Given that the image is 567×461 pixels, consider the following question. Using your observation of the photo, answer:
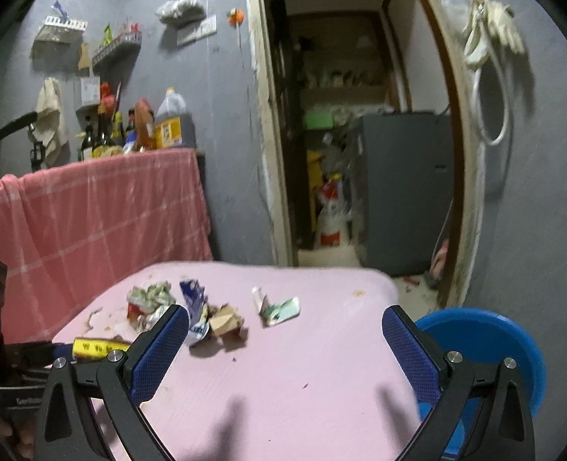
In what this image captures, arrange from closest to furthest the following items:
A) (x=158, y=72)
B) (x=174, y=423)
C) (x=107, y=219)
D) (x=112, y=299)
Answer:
(x=174, y=423) → (x=112, y=299) → (x=107, y=219) → (x=158, y=72)

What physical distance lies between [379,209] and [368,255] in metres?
0.247

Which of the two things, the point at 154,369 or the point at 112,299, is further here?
the point at 112,299

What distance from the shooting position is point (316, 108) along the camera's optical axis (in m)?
1.735

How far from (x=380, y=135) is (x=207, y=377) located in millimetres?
1070

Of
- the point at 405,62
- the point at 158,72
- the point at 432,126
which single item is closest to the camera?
the point at 158,72

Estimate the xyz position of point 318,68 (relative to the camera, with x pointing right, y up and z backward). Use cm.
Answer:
(29.7, 139.6, -162.5)

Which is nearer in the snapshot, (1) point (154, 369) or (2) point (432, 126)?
(1) point (154, 369)

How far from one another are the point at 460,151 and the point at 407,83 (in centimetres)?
116.0

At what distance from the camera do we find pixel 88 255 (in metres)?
0.310

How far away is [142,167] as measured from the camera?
45.0 cm

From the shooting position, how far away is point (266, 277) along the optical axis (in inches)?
13.48

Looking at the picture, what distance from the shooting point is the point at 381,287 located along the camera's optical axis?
0.279m

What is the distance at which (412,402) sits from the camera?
11.6 centimetres

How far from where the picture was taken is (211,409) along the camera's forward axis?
5.04 inches

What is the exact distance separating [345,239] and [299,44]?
5.766 feet

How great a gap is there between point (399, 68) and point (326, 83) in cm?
64.9

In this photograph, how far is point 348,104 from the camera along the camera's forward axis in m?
1.685

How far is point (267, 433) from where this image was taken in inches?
4.37

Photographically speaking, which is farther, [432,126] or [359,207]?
[359,207]

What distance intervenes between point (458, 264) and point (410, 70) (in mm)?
1417

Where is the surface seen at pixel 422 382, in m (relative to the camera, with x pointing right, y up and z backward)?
(0.051, -0.055, -0.060)

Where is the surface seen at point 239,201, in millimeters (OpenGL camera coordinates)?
(-149, 98, -768)
